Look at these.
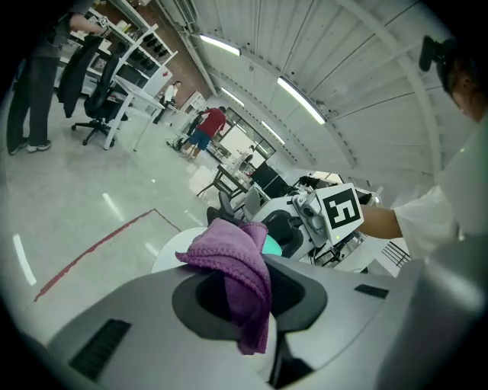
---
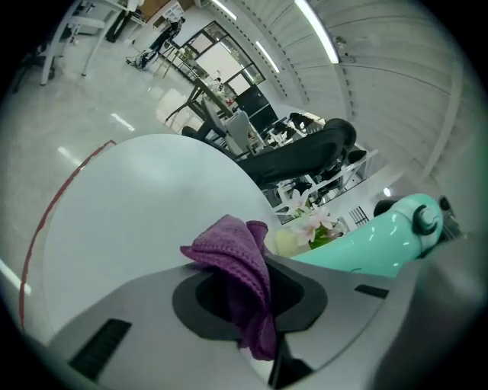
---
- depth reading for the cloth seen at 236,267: 0.07 meters
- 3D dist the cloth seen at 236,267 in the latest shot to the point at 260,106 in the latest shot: 2.32 meters
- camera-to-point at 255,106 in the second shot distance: 1.72 meters
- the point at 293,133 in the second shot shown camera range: 1.97 meters
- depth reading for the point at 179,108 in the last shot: 1.12 meters
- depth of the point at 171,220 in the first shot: 1.07 meters
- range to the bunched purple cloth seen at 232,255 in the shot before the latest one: 0.07 meters
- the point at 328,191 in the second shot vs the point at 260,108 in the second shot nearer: the point at 328,191 in the second shot
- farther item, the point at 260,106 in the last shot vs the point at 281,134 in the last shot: the point at 281,134 in the last shot
